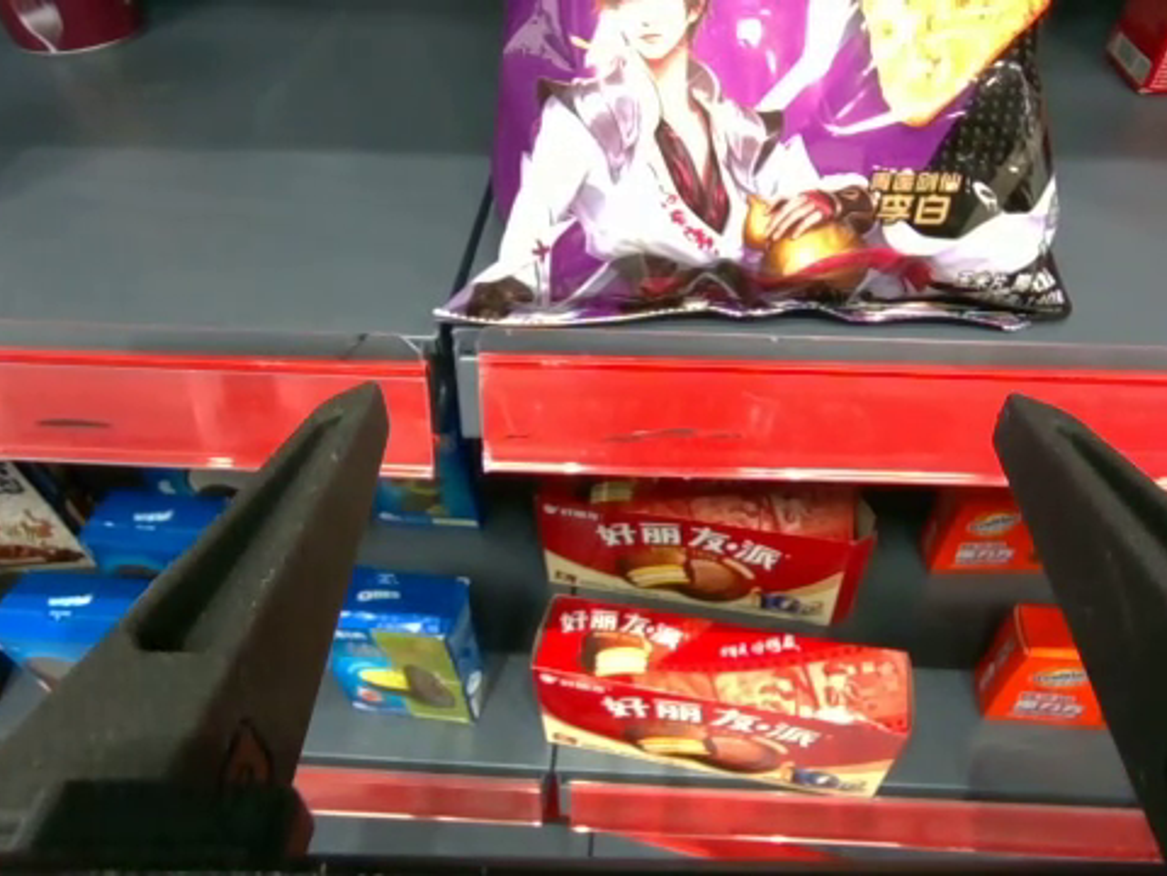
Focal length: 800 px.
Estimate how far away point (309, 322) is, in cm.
25.3
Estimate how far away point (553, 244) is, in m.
0.222
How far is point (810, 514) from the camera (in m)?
0.539
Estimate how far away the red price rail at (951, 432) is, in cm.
26.0
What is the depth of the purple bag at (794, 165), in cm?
22.6
